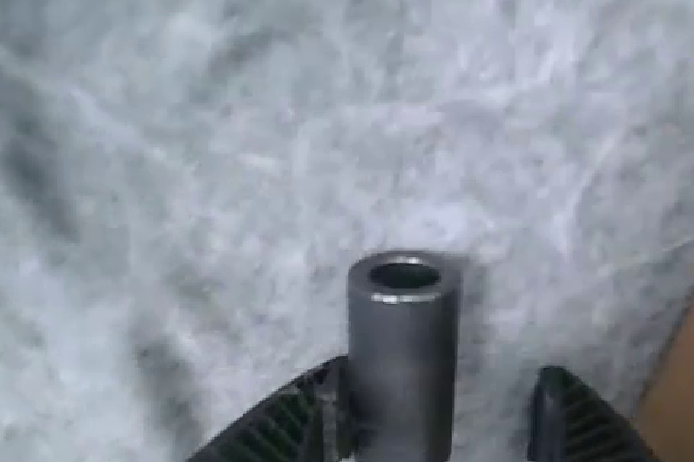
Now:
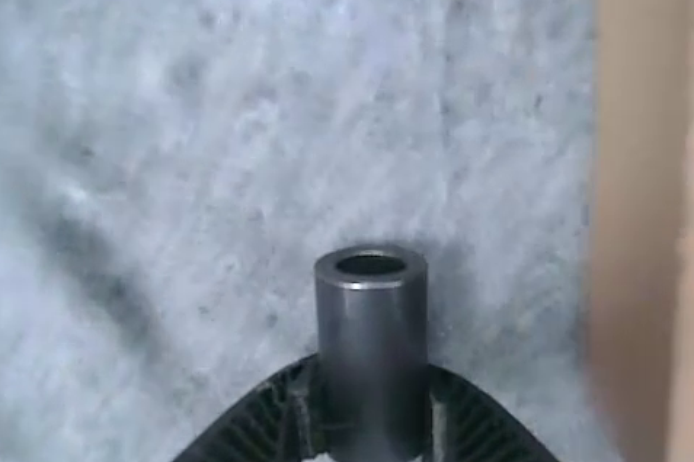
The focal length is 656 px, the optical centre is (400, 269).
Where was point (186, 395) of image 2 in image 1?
out of view
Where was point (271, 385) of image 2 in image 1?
on the gripper
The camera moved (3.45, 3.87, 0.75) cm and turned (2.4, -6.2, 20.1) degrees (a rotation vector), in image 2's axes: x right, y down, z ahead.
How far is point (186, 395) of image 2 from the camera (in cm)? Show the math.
Match in image 1: out of view, so can't triangulate
Estimated depth ~ 14.7 cm
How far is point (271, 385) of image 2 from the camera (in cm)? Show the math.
Match in image 1: it moves with the camera, so can't triangulate
Estimated depth ~ 11.7 cm
